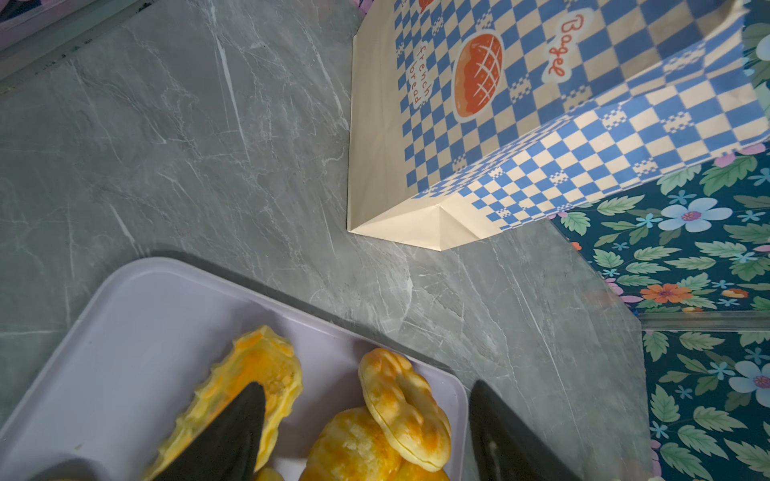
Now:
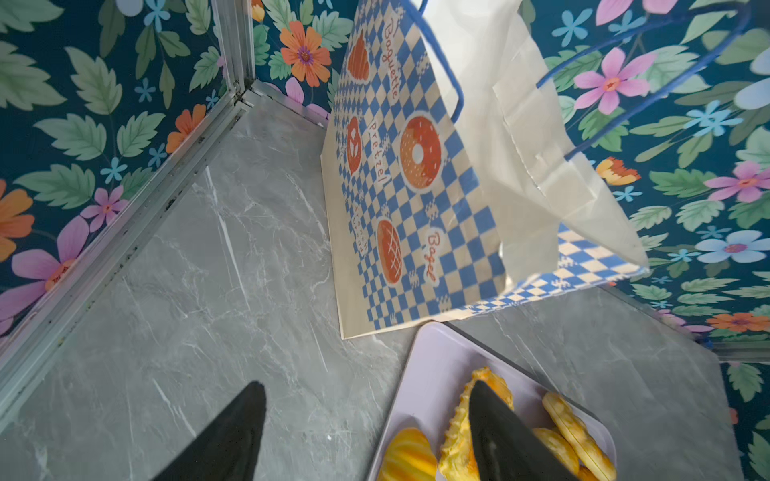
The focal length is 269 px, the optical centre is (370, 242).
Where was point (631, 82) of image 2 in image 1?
hidden
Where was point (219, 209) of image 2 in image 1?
[218, 32]
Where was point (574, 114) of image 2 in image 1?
hidden
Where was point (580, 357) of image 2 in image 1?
[554, 300]
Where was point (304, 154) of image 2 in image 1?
[324, 16]
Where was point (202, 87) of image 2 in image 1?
out of view
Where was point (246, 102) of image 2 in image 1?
out of view
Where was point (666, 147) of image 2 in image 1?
hidden
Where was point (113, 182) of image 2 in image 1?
out of view
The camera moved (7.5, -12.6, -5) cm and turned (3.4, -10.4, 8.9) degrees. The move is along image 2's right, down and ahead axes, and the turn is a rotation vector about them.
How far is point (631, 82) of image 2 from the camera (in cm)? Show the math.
In image 1: hidden, so can't triangulate
Depth by eye: about 32.7 cm
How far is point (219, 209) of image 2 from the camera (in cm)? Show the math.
In image 1: (218, 32)
Lens distortion: small, but non-square pixels can throw off triangulation
Depth by eye: about 37.7 cm
